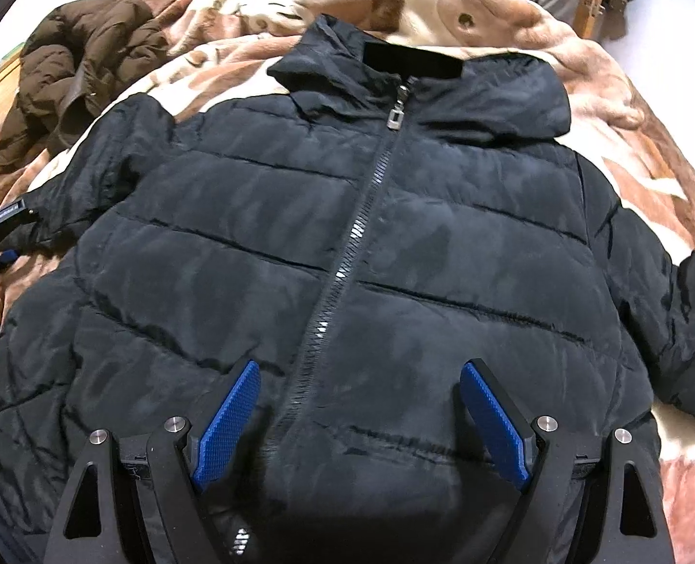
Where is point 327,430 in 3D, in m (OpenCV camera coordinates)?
(-0.009, 0.065, 0.119)

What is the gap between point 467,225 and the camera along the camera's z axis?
171 mm

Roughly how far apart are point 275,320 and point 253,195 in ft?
0.298

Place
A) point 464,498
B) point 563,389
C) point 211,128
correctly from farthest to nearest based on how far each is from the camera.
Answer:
1. point 211,128
2. point 563,389
3. point 464,498

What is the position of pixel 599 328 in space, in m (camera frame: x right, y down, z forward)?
(0.150, 0.028, 0.130)

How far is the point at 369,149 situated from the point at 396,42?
1.125 ft

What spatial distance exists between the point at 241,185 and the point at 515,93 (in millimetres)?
236

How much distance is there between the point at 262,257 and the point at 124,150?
0.582ft

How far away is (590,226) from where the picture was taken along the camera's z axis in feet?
0.541

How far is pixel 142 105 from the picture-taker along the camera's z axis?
0.199 metres

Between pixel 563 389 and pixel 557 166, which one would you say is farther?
pixel 557 166

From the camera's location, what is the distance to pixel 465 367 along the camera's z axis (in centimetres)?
10.8

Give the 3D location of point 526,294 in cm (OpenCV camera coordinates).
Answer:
(9.9, 0.7, 14.4)

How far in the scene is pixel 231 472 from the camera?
10.8cm

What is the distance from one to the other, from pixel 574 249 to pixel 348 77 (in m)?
0.227

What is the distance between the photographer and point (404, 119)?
0.215 m

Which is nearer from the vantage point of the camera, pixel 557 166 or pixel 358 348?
pixel 358 348

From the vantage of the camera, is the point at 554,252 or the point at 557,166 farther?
the point at 557,166

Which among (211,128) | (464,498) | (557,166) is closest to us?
(464,498)

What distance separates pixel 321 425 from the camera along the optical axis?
121mm

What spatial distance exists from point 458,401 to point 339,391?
2.14 inches

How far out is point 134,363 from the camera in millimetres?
131

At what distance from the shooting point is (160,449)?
0.198 ft
